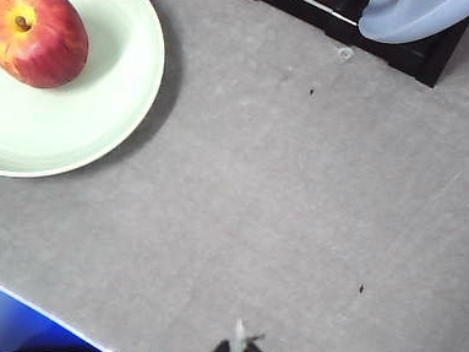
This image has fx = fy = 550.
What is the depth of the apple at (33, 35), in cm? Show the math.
Real size ≈ 6.7 cm
Edge pixels: (1, 68), (68, 1)
Size in pixels = sqrt((68 - 1)^2 + (68 - 1)^2) = 95 px
Distance = focal length * real size / size in pixels = 550 * 6.7 / 95 = 38.8 cm
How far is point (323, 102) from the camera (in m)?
0.45
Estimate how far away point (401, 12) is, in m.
0.43
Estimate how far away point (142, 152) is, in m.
0.44
